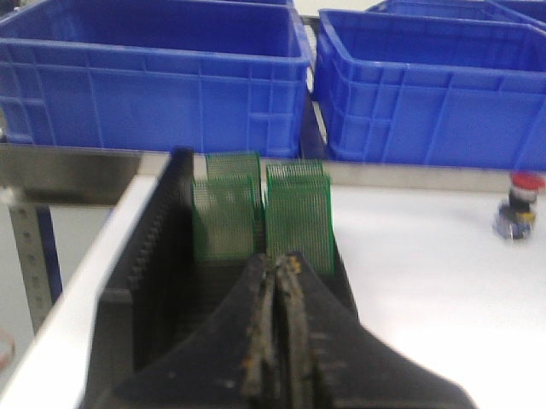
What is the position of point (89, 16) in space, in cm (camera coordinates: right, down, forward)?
(-34.0, -31.1, 77.7)

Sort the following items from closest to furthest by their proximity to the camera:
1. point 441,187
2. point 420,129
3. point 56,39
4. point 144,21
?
point 420,129 → point 441,187 → point 56,39 → point 144,21

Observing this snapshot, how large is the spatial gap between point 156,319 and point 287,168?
0.653ft

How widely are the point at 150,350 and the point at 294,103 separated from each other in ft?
1.218

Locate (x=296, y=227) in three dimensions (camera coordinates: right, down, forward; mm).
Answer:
(21, 37, 377)

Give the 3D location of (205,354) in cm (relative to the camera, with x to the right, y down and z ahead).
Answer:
(-1.1, 2.7, 6.8)

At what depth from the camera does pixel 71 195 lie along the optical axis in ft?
2.018

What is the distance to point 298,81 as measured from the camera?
0.545 metres

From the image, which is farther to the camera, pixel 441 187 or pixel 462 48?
pixel 462 48

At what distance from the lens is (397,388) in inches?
2.22

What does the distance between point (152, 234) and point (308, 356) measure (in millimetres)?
246

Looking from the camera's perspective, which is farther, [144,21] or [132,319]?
[144,21]

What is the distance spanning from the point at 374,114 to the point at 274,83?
5.76 inches

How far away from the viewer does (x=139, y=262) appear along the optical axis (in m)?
0.270

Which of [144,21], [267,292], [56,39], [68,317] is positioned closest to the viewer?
[267,292]

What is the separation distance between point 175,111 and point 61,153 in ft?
0.558

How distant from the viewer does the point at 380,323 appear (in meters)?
0.371

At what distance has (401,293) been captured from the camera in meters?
0.409

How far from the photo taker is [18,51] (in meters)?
0.503

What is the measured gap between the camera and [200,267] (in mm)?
387

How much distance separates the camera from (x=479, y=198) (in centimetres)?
61.8

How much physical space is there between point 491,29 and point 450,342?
27.27 inches

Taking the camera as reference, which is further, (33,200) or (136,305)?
(33,200)
